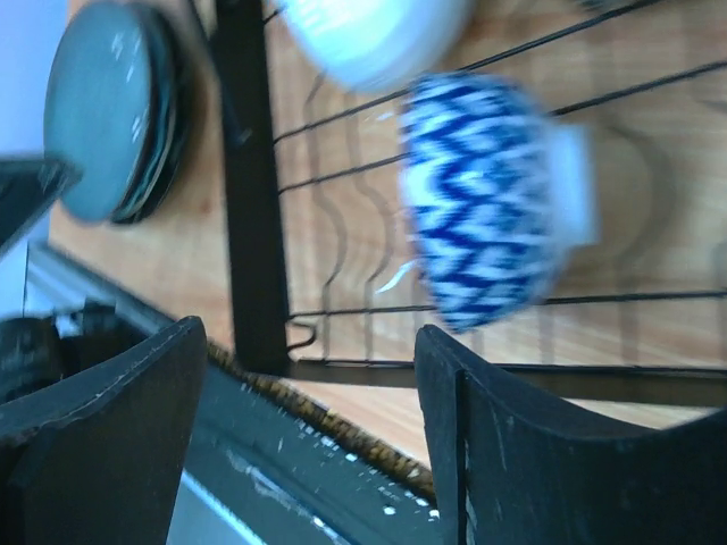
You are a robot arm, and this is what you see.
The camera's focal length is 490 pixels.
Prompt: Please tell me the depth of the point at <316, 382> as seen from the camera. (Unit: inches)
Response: 14.0 inches

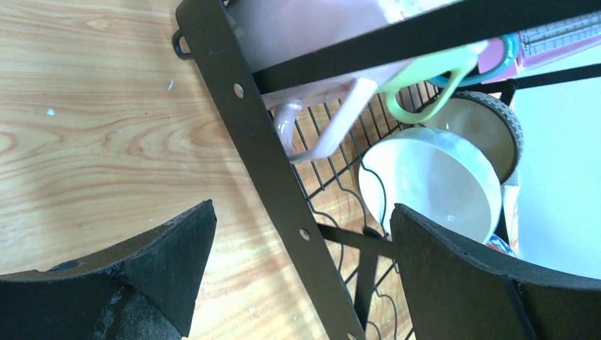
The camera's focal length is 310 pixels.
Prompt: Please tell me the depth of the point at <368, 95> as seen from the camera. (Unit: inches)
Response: 6.0 inches

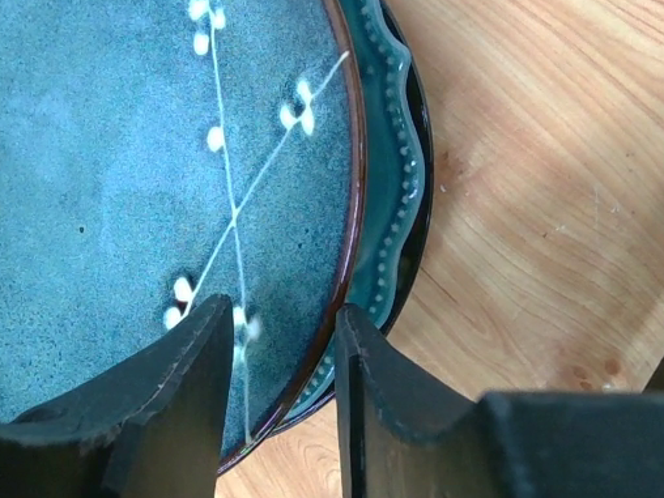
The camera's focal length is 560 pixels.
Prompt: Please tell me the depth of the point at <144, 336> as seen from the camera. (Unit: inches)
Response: 7.3 inches

